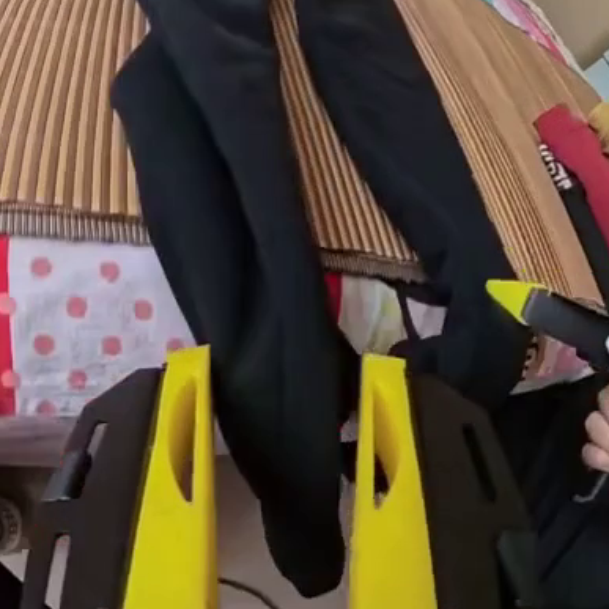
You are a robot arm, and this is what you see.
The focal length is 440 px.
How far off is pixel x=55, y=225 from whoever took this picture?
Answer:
18.7 centimetres
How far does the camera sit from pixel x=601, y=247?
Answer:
58.0 centimetres
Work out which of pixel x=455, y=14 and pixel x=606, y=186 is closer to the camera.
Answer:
pixel x=606, y=186
